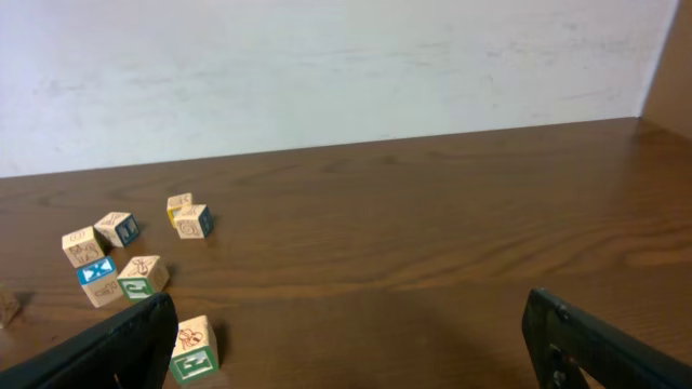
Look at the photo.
Question: Can you estimate how long the blue-faced cube at <97, 275> is? (in cm)
Answer: 4.1 centimetres.

